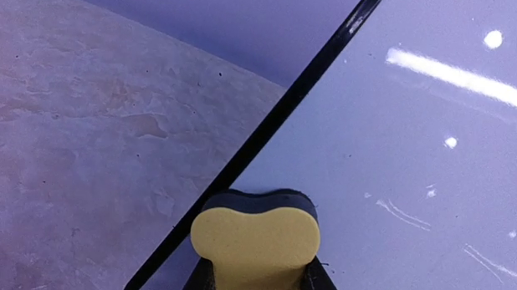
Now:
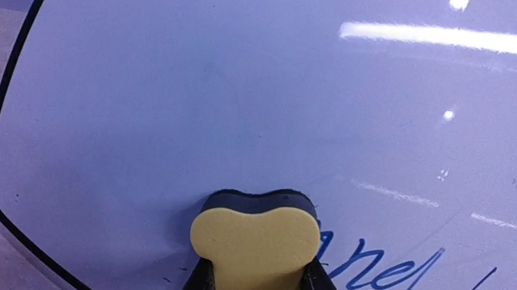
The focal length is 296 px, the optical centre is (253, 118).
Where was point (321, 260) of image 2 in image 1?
on the gripper
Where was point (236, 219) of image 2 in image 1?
moved
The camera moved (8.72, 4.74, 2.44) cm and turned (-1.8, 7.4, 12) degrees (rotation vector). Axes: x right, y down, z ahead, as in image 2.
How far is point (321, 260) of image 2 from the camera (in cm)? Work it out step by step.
Same point in image 1: it moves with the camera, so can't triangulate
Depth ≈ 10.1 cm
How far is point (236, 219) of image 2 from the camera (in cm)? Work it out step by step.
Same point in image 1: it moved, so can't triangulate
Depth ≈ 8.3 cm
